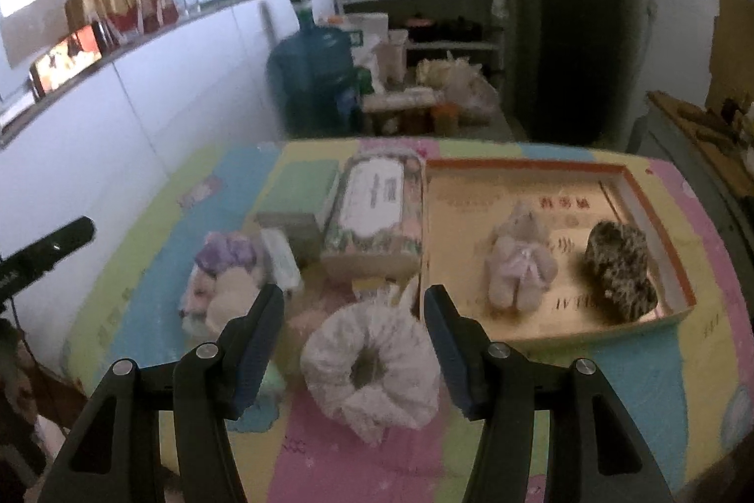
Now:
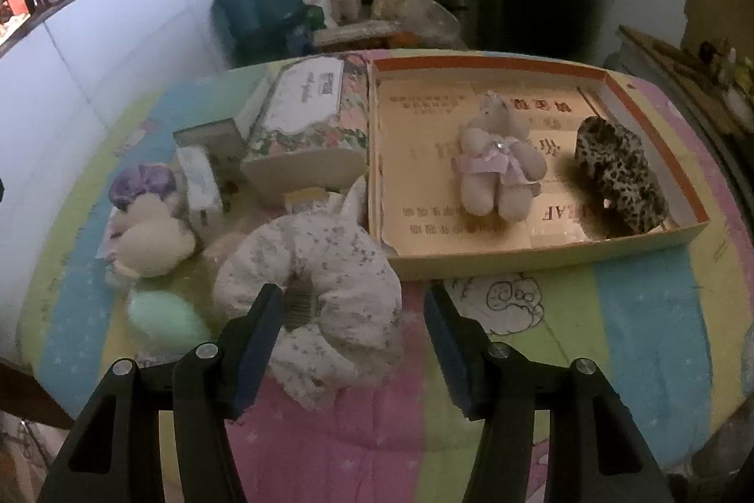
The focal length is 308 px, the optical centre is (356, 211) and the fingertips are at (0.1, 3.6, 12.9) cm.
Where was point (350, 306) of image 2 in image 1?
[406, 374]
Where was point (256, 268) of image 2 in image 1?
[337, 342]
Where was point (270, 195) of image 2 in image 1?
[337, 276]
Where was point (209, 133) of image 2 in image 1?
[291, 221]
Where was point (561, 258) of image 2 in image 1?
[563, 341]
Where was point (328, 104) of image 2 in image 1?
[393, 212]
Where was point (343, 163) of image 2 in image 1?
[403, 265]
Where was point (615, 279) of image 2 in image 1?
[607, 357]
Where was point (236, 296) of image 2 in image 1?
[320, 361]
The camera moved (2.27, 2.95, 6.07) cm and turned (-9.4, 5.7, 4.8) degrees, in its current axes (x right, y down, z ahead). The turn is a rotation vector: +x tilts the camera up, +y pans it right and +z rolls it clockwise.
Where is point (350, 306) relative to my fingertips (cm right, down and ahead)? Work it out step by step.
Same point in image 1: (406, 374)
Lens distortion: too large to triangulate
Depth by eye ≈ 12.6 cm
Right of the camera = (x − centre x) × depth / focal length = (350 − 356) × 12.6 / 308 = -0.2 cm
Down from the camera = (y − centre y) × depth / focal length = (306 − 211) × 12.6 / 308 = 3.9 cm
From the fingertips = (right, down, depth) − fingertips = (-0.2, 3.9, 12.6) − (0.1, 3.6, 12.9) = (-0.3, 0.3, -0.3) cm
Between the fingers? yes
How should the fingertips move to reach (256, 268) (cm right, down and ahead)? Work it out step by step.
Same point in image 1: (337, 342)
Lens distortion: too large to triangulate
Depth by eye ≈ 14.5 cm
Right of the camera ≈ -4.9 cm
Down from the camera ≈ 2.9 cm
From the fingertips = (right, down, depth) − fingertips = (-4.9, 2.9, 14.5) − (0.1, 3.6, 12.9) = (-5.0, -0.7, 1.6) cm
Between the fingers? no
